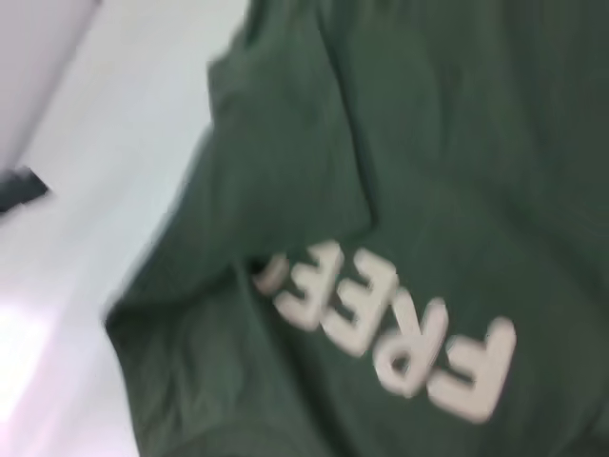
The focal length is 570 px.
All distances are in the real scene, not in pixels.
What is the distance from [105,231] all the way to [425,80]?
342 mm

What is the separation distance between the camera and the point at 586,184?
28.0cm

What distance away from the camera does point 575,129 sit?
0.29 meters

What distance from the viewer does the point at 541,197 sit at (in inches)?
11.46

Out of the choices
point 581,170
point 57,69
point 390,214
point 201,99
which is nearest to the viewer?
point 581,170

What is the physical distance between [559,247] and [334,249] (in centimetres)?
13.3

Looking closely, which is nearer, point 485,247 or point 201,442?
point 485,247

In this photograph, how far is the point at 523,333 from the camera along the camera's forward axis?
0.906ft

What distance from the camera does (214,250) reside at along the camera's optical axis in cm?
39.9

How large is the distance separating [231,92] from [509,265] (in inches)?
9.84

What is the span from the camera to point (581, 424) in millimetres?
248

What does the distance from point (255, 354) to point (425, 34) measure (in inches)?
9.04

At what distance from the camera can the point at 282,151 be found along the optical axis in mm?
407

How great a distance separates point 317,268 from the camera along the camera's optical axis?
1.198ft

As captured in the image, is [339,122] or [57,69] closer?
[339,122]

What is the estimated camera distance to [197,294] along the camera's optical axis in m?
0.41

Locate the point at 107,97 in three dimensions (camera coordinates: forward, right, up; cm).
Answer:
(63.6, -22.3, 14.6)

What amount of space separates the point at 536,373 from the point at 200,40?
0.43 m

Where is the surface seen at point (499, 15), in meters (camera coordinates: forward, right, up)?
(0.338, 0.109, 0.125)

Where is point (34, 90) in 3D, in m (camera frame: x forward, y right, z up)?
(0.724, -0.342, 0.174)

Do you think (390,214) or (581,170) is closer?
(581,170)

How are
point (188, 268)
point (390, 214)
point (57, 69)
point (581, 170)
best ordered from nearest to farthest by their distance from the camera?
1. point (581, 170)
2. point (390, 214)
3. point (188, 268)
4. point (57, 69)

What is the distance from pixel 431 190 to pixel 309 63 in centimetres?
14.9
